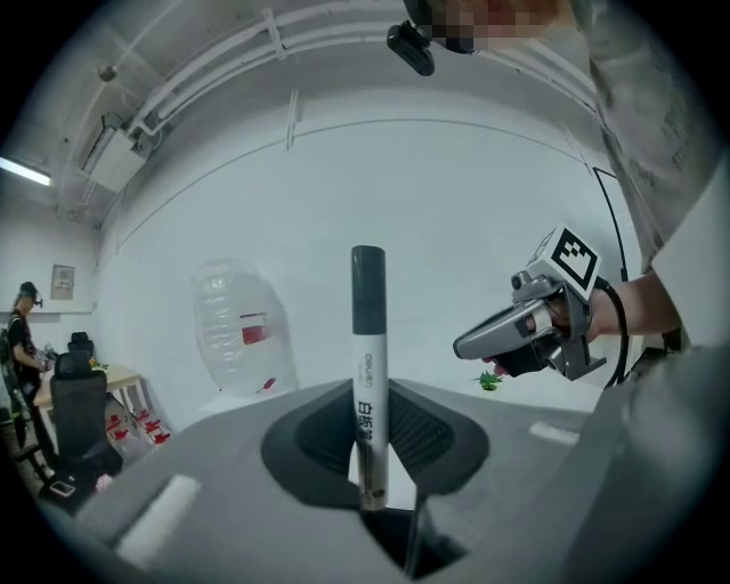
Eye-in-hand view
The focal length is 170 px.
(1) How much distance separates the camera from the marker located at <367, 378>?
(1) 4.8 cm (2) 7.9 cm
Solution: 2
(2) From this vantage point, how far off is point <436, 215>?
(1) 47.5 cm (2) 68.3 cm (3) 33.0 cm
Solution: 2
(3) depth of point <370, 299>
(1) 4.0 cm (2) 8.2 cm
Solution: 2
(4) Point <488, 188> or point <370, 340>, which one's closer?
(1) point <488, 188> (2) point <370, 340>
Solution: 2
(5) How far away does point <413, 159> sit from the point where this was shot?
(1) 136.5 cm (2) 69.8 cm (3) 267.0 cm (4) 35.7 cm
Solution: 2
(6) What distance separates the marker located at <367, 378> from point <370, 340>?
(1) 3.7 cm (2) 1.9 cm
Solution: 2
